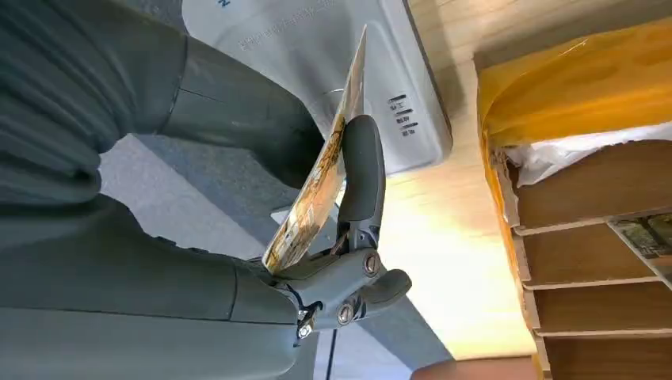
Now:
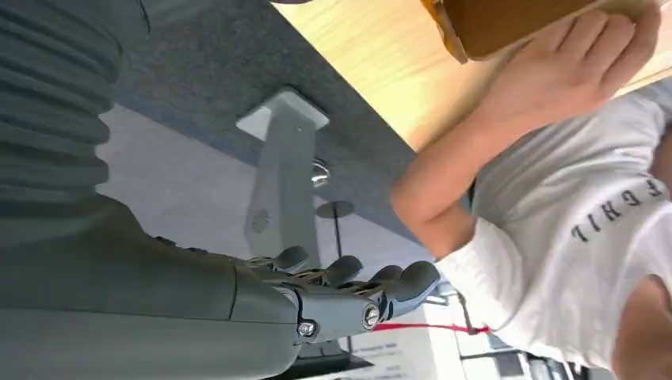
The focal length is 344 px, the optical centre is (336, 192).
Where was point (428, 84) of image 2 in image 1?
[487, 320]
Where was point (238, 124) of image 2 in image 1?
[273, 215]
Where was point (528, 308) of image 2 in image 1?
out of view
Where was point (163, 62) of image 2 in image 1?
[227, 148]
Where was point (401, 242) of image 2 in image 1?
[395, 364]
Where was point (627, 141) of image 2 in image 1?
out of view
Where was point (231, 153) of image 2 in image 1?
[257, 236]
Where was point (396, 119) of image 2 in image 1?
[445, 333]
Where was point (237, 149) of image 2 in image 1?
[263, 234]
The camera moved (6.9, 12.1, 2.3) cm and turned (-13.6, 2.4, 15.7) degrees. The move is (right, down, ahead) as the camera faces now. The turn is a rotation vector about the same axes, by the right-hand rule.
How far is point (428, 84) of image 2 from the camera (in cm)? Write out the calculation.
Match in image 1: (487, 320)
Lens distortion: small
Corrected for the turn = (487, 320) rotated by (13.6, -2.4, -15.7) degrees = (481, 193)
Parallax in y = 193 - 84 = 109 px
Pixels from centre = 193 - 192 = 1 px
Depth = (focal length * move down - pixels from centre * move ahead) / parallax = (344 * 12.1 - 1 * 2.3) / 109 = (4162.4 - 2.3) / 109 = 4160.1 / 109 = 38.2 cm
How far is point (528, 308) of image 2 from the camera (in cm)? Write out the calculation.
Match in image 1: out of view, so can't triangulate
Estimated depth ≈ 55.8 cm
